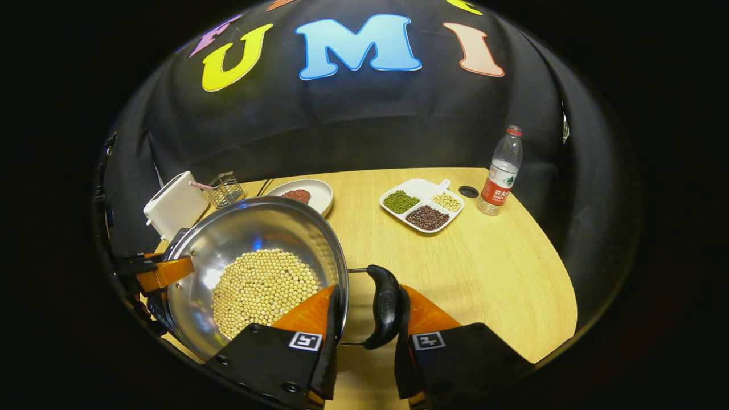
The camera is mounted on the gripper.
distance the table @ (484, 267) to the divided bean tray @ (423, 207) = 192 millimeters.
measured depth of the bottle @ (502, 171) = 275 millimeters.
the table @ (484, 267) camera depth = 252 millimeters.
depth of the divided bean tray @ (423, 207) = 381 millimeters.
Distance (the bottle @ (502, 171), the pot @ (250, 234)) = 450 millimeters.
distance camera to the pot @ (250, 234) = 225 millimeters.
